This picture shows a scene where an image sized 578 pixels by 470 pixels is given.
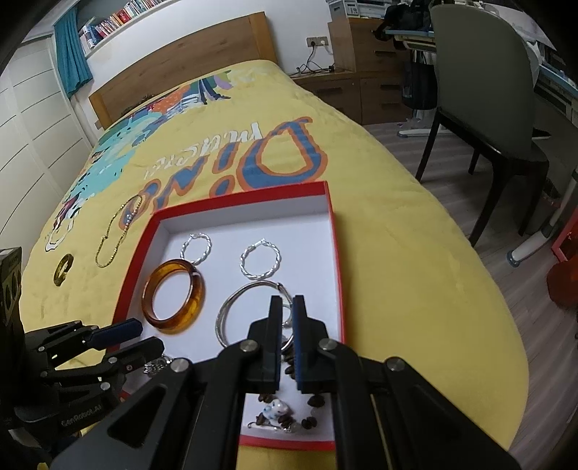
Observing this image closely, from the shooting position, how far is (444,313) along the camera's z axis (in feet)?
0.449

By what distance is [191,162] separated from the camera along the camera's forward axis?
0.372 m

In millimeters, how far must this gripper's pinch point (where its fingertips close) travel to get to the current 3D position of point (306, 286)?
52

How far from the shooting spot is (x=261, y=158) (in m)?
0.317

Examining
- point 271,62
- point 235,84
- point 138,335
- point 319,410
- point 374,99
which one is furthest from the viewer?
point 374,99

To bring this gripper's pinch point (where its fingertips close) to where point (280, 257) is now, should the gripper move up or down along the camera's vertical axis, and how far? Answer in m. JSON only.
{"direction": "up", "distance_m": 0.024}

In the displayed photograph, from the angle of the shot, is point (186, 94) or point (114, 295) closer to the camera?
point (114, 295)

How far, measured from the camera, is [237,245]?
0.725 ft

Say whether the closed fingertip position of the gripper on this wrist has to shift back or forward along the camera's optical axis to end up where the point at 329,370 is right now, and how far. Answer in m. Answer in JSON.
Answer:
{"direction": "back", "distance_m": 0.061}

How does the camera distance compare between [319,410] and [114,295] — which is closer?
[319,410]

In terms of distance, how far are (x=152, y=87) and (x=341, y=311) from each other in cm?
192.4

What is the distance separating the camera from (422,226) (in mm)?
198

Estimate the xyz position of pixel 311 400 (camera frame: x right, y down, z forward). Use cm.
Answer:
(1.8, 10.5, 12.1)

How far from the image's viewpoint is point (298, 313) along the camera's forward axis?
10.1 centimetres

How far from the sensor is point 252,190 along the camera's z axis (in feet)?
0.686

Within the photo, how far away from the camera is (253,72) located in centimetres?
95.0

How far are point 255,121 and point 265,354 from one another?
1.638ft

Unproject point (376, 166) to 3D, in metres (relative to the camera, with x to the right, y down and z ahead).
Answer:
(0.125, -0.107, 0.277)

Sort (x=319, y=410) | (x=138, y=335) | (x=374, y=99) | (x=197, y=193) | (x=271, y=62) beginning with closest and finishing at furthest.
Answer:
1. (x=319, y=410)
2. (x=138, y=335)
3. (x=197, y=193)
4. (x=271, y=62)
5. (x=374, y=99)

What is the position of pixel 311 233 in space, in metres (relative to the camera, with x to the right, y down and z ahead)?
(0.024, -0.010, 0.209)

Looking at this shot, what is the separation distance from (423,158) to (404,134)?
594 mm

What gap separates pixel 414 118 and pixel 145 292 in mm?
1871

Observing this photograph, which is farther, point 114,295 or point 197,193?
point 197,193

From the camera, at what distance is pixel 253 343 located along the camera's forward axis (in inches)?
3.09

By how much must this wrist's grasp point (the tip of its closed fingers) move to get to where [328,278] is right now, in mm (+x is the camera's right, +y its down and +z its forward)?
(34, -8, 49)

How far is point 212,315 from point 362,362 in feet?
0.480

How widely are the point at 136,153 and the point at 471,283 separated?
86.6 centimetres
